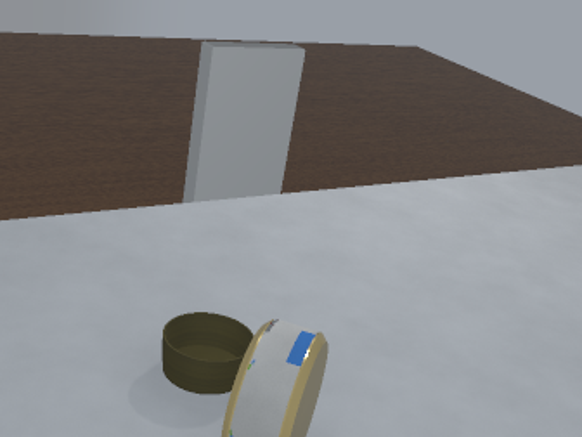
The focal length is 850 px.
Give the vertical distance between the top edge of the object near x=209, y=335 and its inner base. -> approximately 2.4 centimetres
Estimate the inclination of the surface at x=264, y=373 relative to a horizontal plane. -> approximately 40°
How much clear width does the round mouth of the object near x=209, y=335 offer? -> approximately 5.6 centimetres
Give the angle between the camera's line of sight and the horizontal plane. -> approximately 23°
